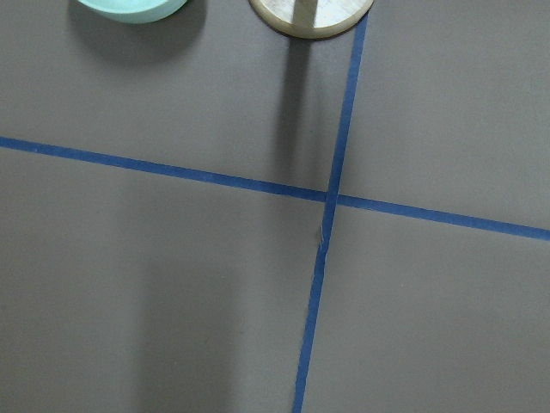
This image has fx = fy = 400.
Tell me how far into the scene point <161, 163> sits, measured from the camera. Answer in inches.
~15.0 inches.
What distance is point <204, 157> from the camera at (inches)?
~15.0 inches.
Please report the distance between the lens and point <411, 188>. Answer in inches.
~14.9 inches.
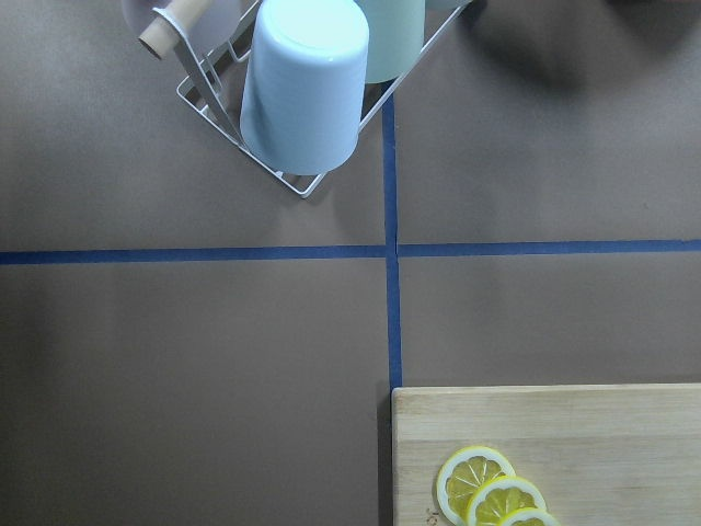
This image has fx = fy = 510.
Tell me how far into the scene point <423, 298> sits, measured from the camera. Answer in inches.
~15.7 inches.
What distance is point <238, 419> from the camera at (inches)?
~15.3 inches.
Please report the distance between the lens and point <646, 502>. Answer in inches.
~14.7 inches.
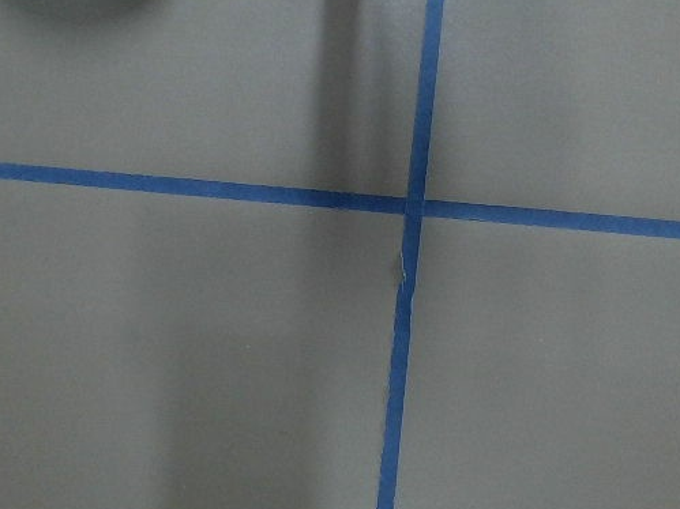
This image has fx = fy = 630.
Tell me how far into the scene point <449, 257> sits, measured from the camera. Answer in inches.
~14.4 inches.
What distance is point <145, 169> from the camera at (inches)?
~14.9 inches.
Please report the distance between the lens and point <537, 210>. Answer in inches.
~14.3 inches.
